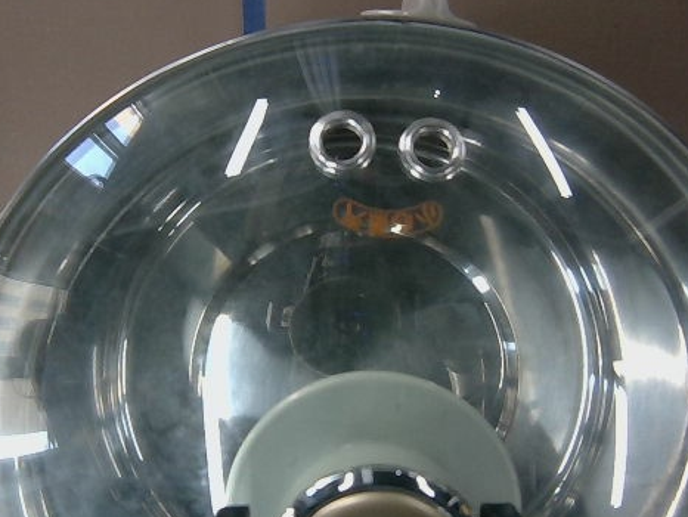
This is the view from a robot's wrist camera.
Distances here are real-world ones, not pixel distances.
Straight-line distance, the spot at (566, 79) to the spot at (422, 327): 10.2 centimetres.
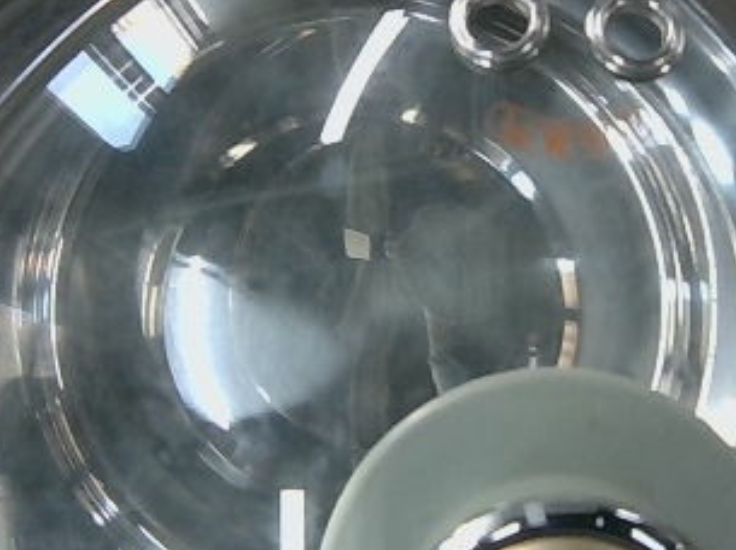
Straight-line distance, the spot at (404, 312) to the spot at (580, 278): 4.1 centimetres.
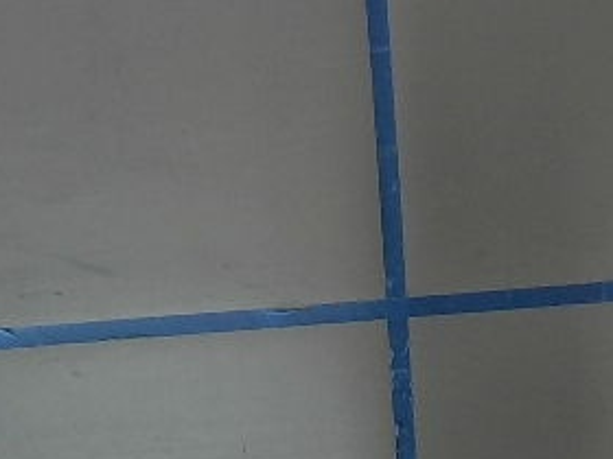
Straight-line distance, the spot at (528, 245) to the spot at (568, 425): 8.9 centimetres.
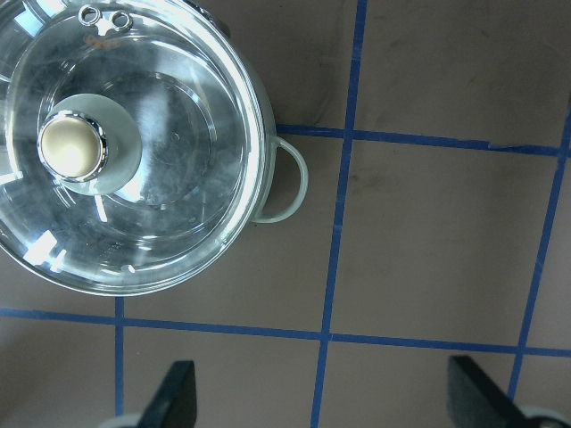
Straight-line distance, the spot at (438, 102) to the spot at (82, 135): 34.2 centimetres.
